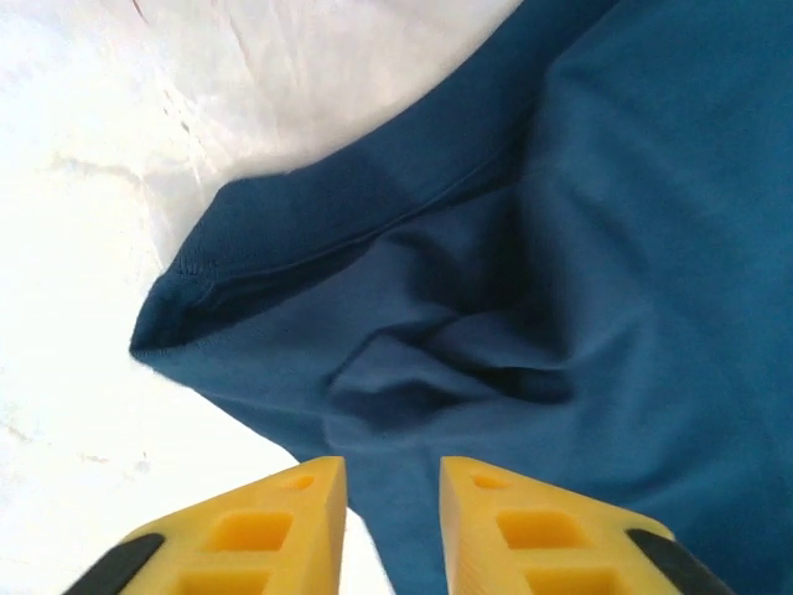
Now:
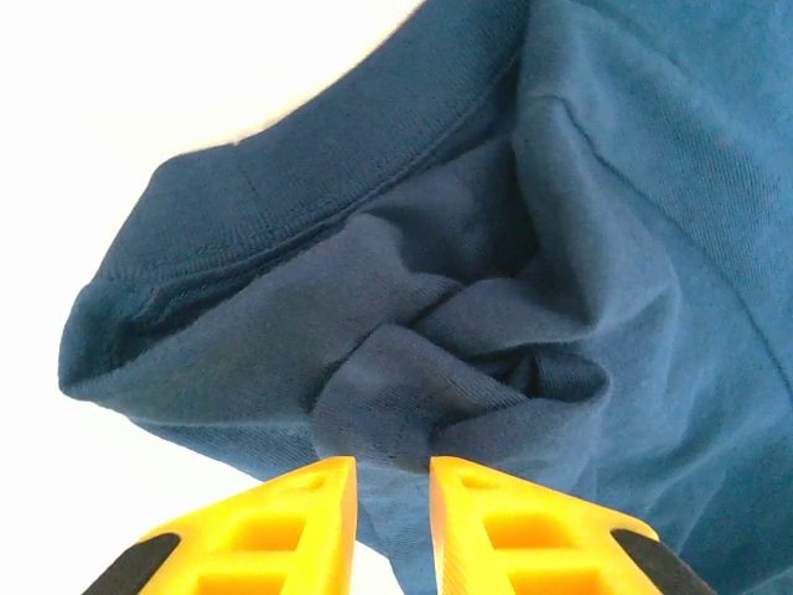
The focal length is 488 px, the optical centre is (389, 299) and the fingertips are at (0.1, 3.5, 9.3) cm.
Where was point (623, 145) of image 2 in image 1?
[615, 208]
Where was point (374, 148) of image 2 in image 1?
[401, 186]
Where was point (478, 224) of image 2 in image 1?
[478, 258]
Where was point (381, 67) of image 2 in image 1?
[414, 121]
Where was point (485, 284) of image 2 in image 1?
[474, 308]
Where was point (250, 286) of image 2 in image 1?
[286, 290]
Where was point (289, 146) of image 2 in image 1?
[329, 179]
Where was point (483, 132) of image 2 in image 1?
[491, 183]
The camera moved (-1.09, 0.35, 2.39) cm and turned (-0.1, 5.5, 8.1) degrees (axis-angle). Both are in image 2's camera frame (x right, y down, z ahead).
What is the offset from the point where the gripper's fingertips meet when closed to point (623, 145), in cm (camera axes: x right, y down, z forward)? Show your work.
Match in image 1: (615, 208)
Lens distortion: small
With the camera's turn undone = (615, 208) rotated by (0.1, -5.5, -8.1) degrees = (546, 184)
Disparity in x = 546 - 623 = -77 px
Pixels from centre = 546 - 389 = 157 px
Depth = (focal length * move right - pixels from centre * move ahead) / disparity = (488 * (-1.09) - 157 * 2.39) / (-77) = (-531.92 - 375.23) / (-77) = -907.15 / (-77) = 11.8 cm
Right of the camera = (x - centre x) * depth / focal length = (623 - 389) * 11.8 / 488 = 5.7 cm
Down from the camera = (y - centre y) * depth / focal length = (145 - 299) * 11.8 / 488 = -3.7 cm
Offset = (right, down, depth) - fingertips = (5.7, -3.7, 11.8) - (0.1, 3.5, 9.3) = (5.6, -7.2, 2.5) cm
Between the fingers? no
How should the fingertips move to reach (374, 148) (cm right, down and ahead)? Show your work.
Match in image 1: (401, 186)
Lens distortion: small
With the camera's turn undone = (401, 186) rotated by (0.1, -5.5, -8.1) degrees = (338, 187)
Disparity in y = 187 - 148 = 39 px
Pixels from centre = 187 - 299 = -112 px
Depth = (focal length * move down - pixels from centre * move ahead) / disparity = (488 * 0.35 - (-112) * 2.39) / 39 = (170.8 - (-267.68)) / 39 = 438.48 / 39 = 11.2 cm
Right of the camera = (x - centre x) * depth / focal length = (374 - 389) * 11.2 / 488 = -0.3 cm
Down from the camera = (y - centre y) * depth / focal length = (148 - 299) * 11.2 / 488 = -3.5 cm
Offset = (right, down, depth) - fingertips = (-0.3, -3.5, 11.2) - (0.1, 3.5, 9.3) = (-0.4, -7.0, 1.9) cm
Between the fingers? no
